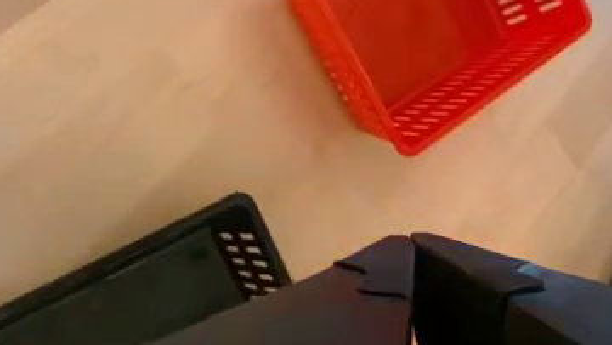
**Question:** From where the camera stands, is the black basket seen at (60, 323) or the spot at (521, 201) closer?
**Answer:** black basket seen at (60, 323)

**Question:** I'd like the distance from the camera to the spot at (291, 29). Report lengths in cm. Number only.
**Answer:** 31.9

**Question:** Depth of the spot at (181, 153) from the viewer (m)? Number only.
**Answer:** 0.291

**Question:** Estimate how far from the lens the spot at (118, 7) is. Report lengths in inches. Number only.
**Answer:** 11.0

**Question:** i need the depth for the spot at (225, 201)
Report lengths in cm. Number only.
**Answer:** 26.3

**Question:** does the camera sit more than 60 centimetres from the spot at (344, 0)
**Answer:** no

